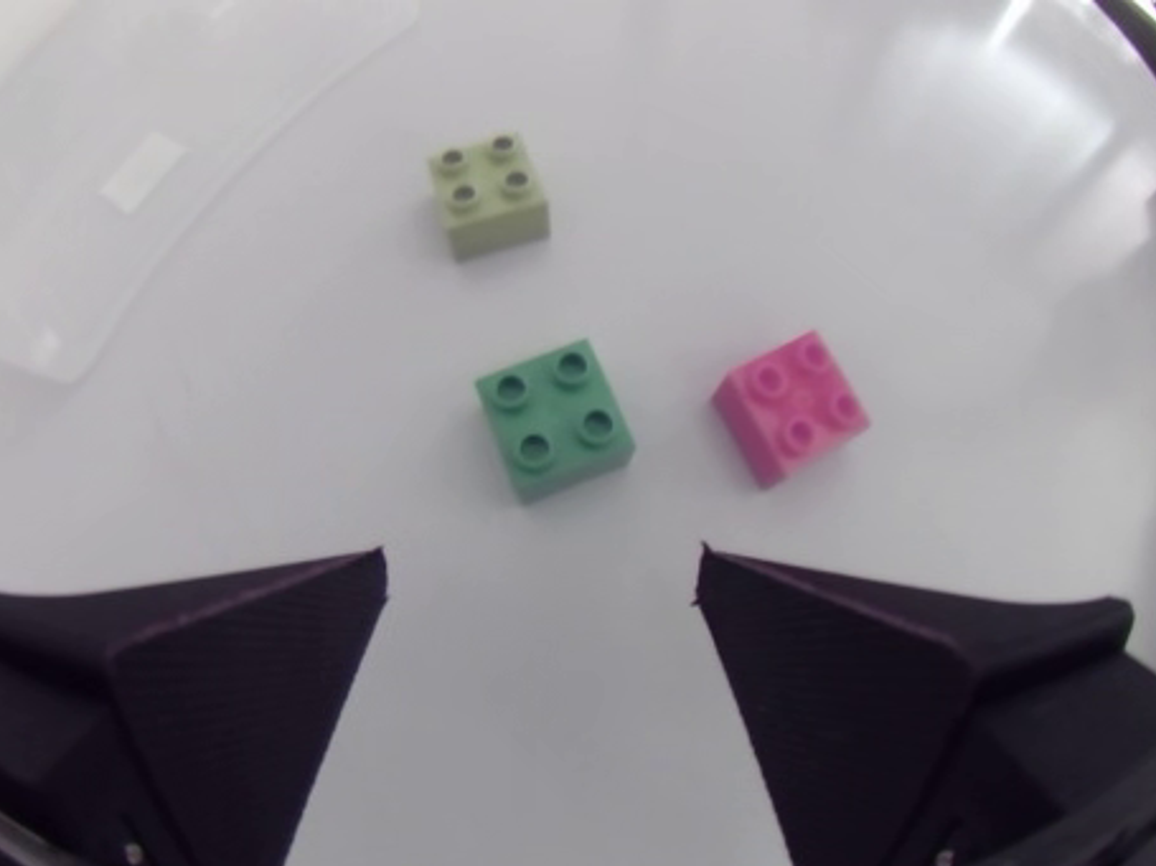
A hand sweeping in sideways from the left side of the frame would come level with which one first, the yellow-green brick at [489, 194] or the red brick at [791, 405]?
the yellow-green brick

If columns are counted from the image's left edge, is the green brick at [557, 417]'s column number minus the red brick at [791, 405]'s positive or negative?
negative

